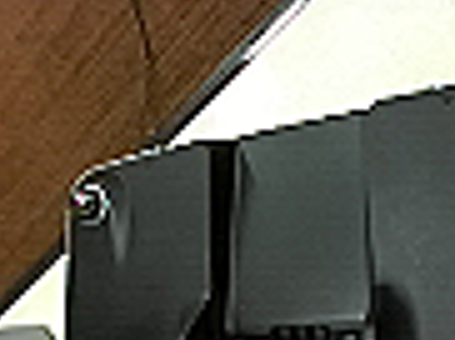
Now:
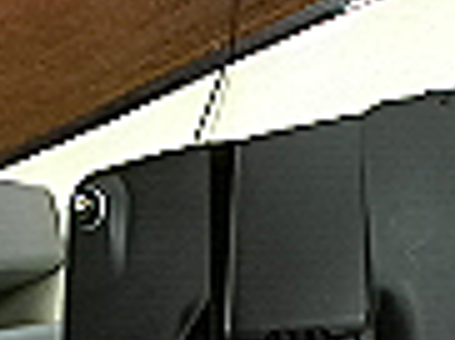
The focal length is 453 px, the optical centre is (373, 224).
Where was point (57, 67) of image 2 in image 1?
[17, 210]
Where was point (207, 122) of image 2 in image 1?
hidden
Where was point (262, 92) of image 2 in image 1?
hidden
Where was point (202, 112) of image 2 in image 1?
hidden
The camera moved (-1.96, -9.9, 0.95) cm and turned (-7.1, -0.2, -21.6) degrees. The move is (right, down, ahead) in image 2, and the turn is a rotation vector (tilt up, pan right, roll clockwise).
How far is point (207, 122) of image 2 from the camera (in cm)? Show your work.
Match in image 1: hidden, so can't triangulate
Depth ≈ 82.0 cm
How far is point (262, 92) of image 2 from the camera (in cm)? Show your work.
Match in image 1: hidden, so can't triangulate
Depth ≈ 79.0 cm
